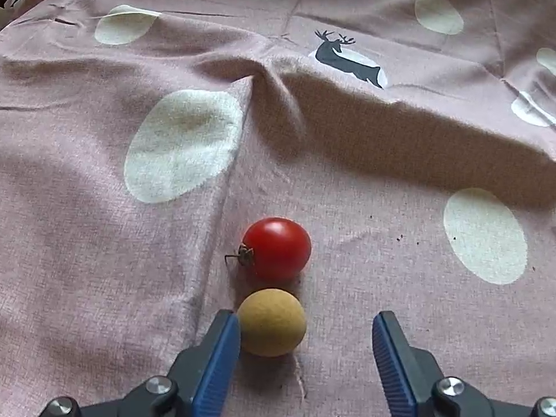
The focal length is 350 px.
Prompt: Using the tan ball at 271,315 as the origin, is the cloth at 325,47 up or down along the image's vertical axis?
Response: Up.

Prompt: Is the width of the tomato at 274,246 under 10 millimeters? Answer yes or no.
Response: No.

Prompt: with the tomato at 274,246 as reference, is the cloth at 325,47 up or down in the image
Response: Up.

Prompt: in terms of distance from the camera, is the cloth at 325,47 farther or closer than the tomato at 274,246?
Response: Farther.

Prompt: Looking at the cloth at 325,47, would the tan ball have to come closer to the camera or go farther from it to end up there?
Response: Farther.

